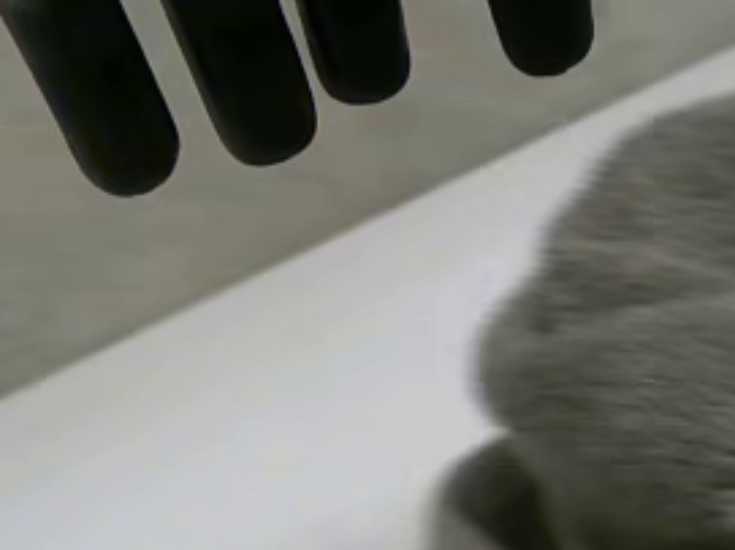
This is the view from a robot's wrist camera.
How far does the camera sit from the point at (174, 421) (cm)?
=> 49.9 centimetres
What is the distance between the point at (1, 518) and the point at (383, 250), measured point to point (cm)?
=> 25.1 centimetres
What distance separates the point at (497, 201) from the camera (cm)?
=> 62.0 centimetres
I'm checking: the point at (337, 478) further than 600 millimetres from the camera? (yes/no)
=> No
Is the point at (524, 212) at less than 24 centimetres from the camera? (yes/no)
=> No
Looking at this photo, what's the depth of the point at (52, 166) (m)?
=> 0.637 metres
